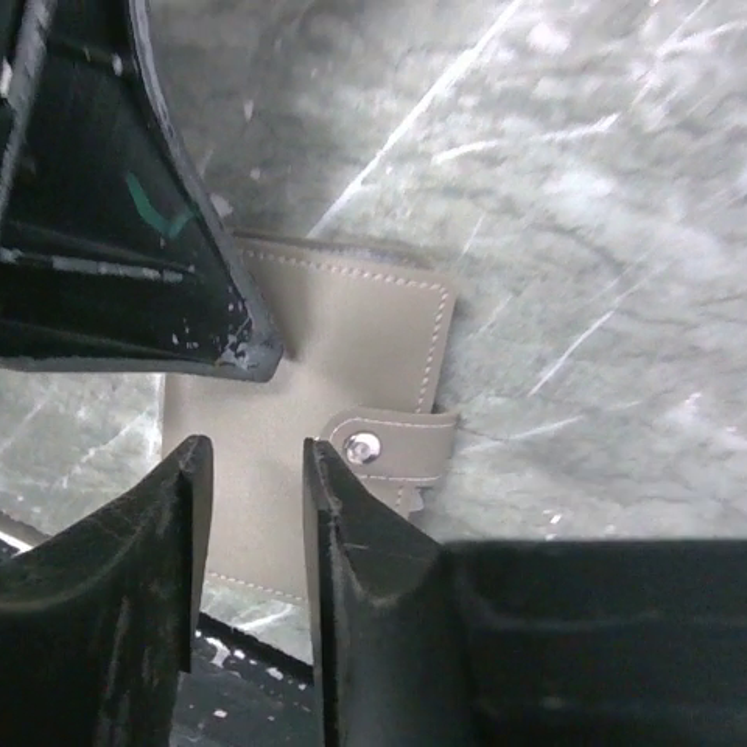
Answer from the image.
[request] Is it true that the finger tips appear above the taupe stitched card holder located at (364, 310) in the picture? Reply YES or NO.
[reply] NO
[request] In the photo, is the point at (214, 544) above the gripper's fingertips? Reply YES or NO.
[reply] NO
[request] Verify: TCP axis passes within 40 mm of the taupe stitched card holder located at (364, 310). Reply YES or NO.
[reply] YES
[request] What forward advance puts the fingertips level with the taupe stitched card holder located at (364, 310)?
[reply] 2 in
